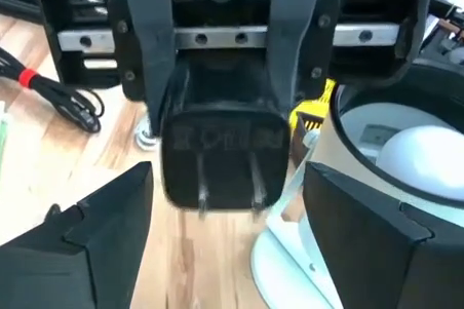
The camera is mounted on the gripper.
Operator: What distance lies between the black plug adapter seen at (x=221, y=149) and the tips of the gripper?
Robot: 2.3 cm.
